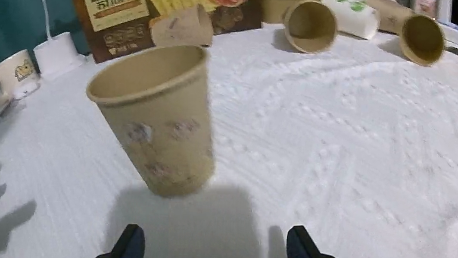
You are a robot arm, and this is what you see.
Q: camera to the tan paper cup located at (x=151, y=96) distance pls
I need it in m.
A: 0.119
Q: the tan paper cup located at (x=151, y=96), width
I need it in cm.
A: 5.7
